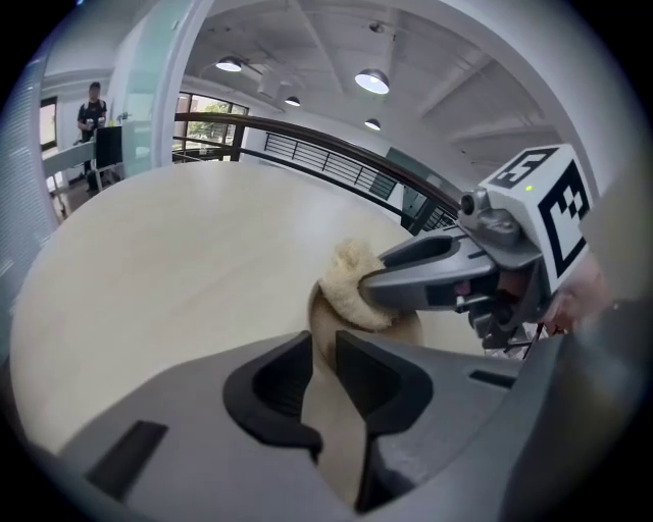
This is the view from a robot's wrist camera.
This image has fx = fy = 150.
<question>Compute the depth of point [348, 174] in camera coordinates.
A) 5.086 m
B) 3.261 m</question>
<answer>A)</answer>
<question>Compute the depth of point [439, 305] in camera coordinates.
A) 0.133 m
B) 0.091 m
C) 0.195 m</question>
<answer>B)</answer>
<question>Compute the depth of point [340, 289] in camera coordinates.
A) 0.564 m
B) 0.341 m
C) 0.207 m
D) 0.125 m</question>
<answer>D)</answer>
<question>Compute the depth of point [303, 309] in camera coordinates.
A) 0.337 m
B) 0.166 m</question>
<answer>B)</answer>
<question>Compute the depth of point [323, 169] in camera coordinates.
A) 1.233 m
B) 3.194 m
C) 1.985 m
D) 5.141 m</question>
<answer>D)</answer>
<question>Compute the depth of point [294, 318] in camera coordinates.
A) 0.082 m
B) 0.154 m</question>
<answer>B)</answer>
